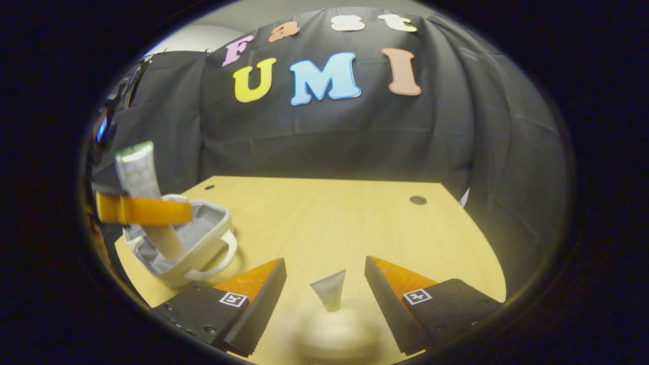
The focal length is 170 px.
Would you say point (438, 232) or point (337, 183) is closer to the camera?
point (438, 232)

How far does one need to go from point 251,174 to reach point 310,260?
0.761m

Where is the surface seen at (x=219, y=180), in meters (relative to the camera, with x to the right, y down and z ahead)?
(-0.569, -0.036, 0.734)

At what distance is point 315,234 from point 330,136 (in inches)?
19.93

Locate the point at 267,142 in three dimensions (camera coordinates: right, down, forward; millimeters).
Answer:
(-305, -263, 777)

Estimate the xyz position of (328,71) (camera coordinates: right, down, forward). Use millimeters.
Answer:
(11, -605, 572)

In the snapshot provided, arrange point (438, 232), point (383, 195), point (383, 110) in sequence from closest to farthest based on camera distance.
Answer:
point (438, 232)
point (383, 195)
point (383, 110)

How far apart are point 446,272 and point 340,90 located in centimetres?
78.4

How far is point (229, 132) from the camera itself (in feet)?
2.684

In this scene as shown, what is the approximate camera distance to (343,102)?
2.010ft

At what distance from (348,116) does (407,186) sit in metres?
0.403

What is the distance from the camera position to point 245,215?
1.393ft

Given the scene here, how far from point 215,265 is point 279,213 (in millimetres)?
237

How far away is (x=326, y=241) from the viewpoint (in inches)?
12.64

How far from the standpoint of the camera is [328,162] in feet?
2.393

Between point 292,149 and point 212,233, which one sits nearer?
point 212,233

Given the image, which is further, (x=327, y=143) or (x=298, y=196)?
(x=327, y=143)

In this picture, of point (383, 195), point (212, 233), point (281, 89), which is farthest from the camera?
point (281, 89)

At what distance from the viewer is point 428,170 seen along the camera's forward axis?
608 mm

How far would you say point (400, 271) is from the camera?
4.02 inches

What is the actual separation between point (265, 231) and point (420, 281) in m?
0.350

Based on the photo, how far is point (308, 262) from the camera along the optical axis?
0.269 m

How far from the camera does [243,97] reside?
0.723 m
